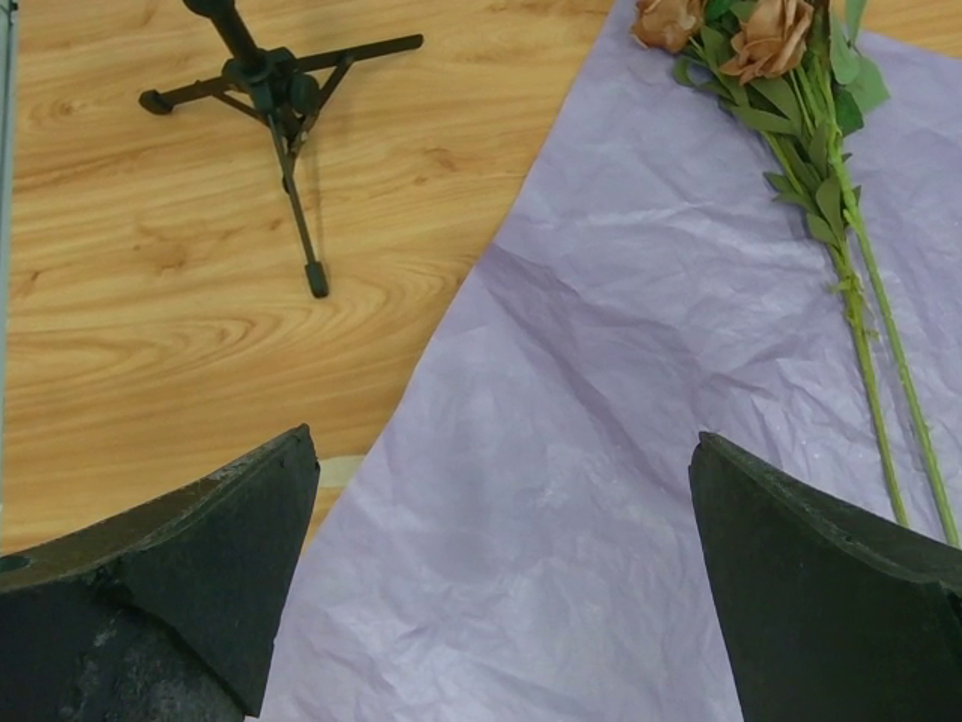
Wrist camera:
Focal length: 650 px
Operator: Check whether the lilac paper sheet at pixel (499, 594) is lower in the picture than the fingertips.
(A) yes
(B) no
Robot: A
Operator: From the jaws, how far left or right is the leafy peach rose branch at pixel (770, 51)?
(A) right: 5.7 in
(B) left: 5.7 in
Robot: A
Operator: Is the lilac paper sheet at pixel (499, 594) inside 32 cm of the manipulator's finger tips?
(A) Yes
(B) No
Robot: A
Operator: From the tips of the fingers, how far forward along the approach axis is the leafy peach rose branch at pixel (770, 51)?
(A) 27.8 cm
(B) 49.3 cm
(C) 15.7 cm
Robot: A
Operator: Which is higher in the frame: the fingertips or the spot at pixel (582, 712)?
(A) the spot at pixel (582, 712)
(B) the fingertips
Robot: B
